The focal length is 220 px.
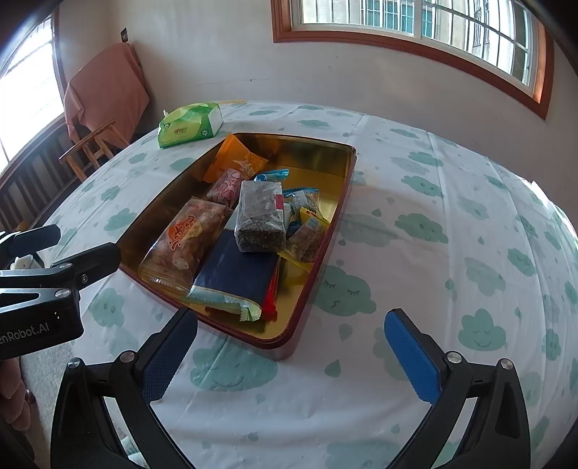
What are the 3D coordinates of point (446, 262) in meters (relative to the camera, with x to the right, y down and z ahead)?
(0.163, 0.019, 0.189)

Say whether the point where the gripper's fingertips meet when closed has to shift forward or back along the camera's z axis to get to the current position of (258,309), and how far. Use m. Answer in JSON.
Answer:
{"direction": "forward", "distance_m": 0.019}

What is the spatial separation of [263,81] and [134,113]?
1387 mm

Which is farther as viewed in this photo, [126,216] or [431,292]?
[126,216]

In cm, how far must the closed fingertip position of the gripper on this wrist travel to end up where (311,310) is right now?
4.7

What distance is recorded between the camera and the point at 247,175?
268 mm

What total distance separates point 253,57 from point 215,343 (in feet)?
4.86

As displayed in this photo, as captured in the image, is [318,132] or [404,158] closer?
[404,158]

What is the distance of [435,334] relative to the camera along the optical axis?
0.15 metres

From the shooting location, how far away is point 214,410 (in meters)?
0.12

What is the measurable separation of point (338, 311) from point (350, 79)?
1179 mm

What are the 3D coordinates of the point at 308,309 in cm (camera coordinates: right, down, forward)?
(1.4, 5.0, 16.6)

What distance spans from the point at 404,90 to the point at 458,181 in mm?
866

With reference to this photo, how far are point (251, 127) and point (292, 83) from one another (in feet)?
3.00

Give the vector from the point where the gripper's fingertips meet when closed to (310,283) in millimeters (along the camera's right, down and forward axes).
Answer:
(11, -13, 1)

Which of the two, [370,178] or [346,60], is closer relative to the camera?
[370,178]

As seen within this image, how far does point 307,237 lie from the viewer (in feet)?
0.60

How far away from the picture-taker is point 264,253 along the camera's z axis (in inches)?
6.75

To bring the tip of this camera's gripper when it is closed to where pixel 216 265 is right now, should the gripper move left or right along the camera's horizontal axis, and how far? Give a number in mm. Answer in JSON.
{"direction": "left", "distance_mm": 58}

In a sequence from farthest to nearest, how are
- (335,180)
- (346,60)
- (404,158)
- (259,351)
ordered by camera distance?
1. (346,60)
2. (404,158)
3. (335,180)
4. (259,351)

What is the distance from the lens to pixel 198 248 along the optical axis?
0.571 feet

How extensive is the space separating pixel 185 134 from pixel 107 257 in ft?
1.25

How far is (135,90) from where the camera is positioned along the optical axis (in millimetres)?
1343

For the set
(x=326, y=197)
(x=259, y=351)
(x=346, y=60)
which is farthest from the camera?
(x=346, y=60)

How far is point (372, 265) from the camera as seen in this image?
19.4 centimetres

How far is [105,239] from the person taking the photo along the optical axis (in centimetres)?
23.4

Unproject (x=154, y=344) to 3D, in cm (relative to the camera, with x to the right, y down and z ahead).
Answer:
(-5.2, 3.9, 6.8)
